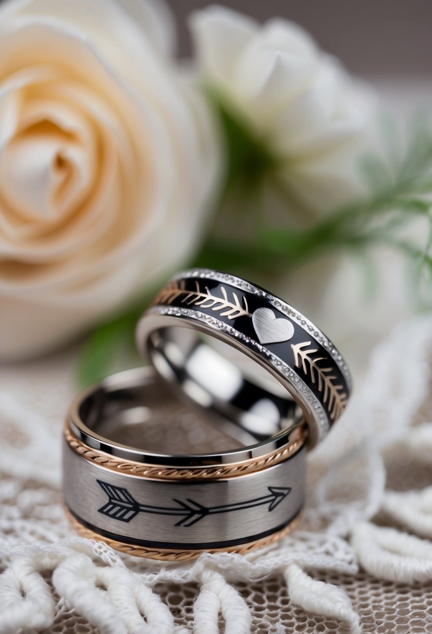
Need the wedding ring at pixel <175, 480>'s length. Reply in plain English. around 22 mm
camera to the wedding ring at pixel <175, 480> distance pls
Reply in plain English. It's 87 mm away.
I'm curious how long the black inlay ring at pixel <249, 336> is. Reply in plain English. My estimate is 20 mm.
How far away does the black inlay ring at pixel <249, 336> sit from the point where this was shot? Reply in plain English. 89 mm or so.
